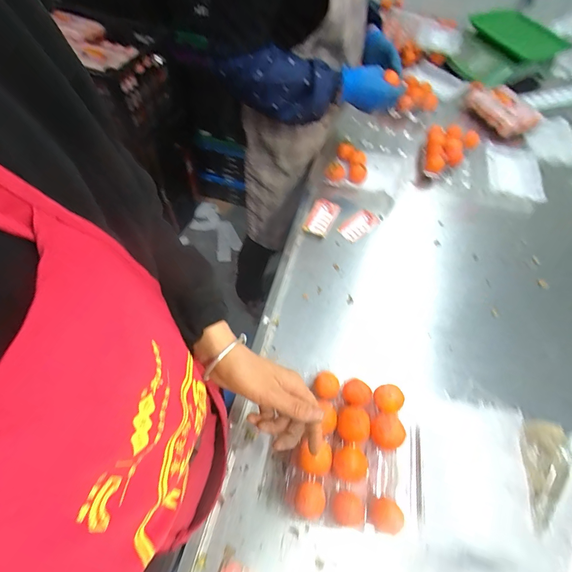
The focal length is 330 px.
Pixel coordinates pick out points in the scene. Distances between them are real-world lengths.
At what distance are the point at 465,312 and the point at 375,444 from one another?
339 mm

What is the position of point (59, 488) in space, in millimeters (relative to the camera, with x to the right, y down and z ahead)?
(-114, 102, 165)

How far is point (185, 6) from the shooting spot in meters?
1.005

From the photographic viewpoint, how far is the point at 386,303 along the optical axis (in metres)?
0.641

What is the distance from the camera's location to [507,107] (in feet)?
2.929

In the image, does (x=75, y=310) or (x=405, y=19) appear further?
(x=405, y=19)

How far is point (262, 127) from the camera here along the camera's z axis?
752 millimetres

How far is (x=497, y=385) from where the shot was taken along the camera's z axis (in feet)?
1.875

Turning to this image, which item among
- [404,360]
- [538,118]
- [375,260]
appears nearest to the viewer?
[404,360]

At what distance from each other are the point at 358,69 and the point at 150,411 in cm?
72.2

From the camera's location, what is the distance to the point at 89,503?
18.4 cm

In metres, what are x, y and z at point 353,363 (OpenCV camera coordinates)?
(0.124, 0.141, 0.600)

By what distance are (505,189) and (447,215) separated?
0.632 feet

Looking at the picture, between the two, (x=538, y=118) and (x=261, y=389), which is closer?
(x=261, y=389)

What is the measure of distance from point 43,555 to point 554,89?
1.562 metres

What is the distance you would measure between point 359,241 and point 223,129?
92.4cm

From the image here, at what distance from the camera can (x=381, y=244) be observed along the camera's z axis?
71.9cm

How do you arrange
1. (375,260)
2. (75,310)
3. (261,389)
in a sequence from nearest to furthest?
1. (75,310)
2. (261,389)
3. (375,260)

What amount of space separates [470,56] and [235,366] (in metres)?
1.203

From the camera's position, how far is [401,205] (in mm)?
783

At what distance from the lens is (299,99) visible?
0.625 meters

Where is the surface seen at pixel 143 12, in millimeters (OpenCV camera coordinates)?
(-473, -905, 1085)

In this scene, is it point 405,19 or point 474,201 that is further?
point 405,19
